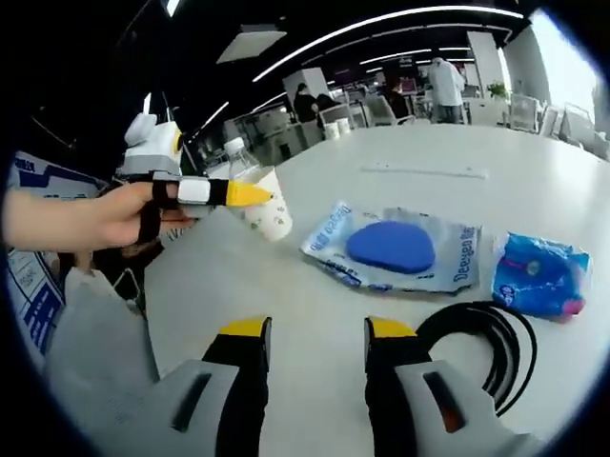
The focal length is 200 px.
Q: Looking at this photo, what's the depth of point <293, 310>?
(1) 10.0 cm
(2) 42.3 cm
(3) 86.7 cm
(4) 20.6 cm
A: (4)
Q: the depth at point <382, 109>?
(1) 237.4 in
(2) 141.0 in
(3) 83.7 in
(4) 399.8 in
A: (3)
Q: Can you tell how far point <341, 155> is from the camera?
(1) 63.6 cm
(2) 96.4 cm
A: (1)
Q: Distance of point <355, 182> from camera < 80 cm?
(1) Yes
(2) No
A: (1)
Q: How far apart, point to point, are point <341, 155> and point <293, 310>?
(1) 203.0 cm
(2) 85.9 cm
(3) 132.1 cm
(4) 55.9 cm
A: (4)
